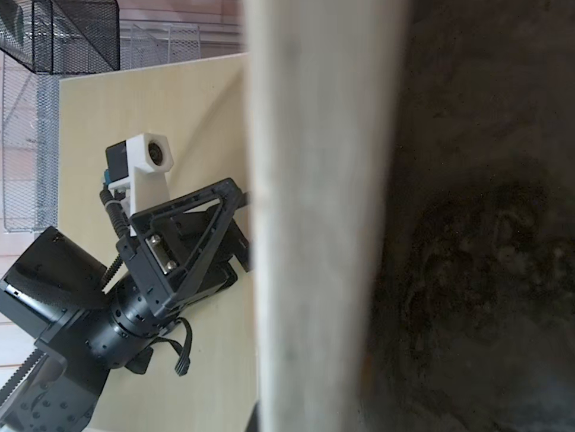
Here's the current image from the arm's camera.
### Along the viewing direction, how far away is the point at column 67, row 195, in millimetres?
541

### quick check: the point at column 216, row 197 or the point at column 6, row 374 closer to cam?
point at column 216, row 197

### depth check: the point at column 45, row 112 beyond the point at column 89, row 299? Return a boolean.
true

